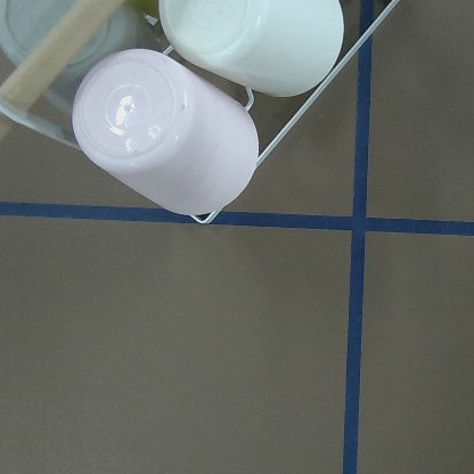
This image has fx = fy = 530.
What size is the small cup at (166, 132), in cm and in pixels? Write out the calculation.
True size ≈ 10.0 cm
Edge pixels: (85, 80), (247, 184)
Size in pixels = √((247 − 85)² + (184 − 80)²) = 193 px
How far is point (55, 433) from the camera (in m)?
0.380
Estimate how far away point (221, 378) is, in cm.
38.0
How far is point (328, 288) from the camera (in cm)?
38.3
